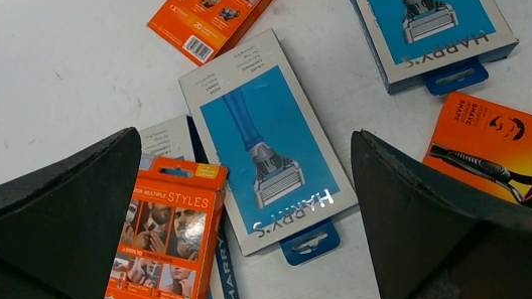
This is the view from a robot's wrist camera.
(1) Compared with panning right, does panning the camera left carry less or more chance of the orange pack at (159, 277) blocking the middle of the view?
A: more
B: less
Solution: A
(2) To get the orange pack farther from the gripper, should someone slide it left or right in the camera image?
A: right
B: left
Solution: B
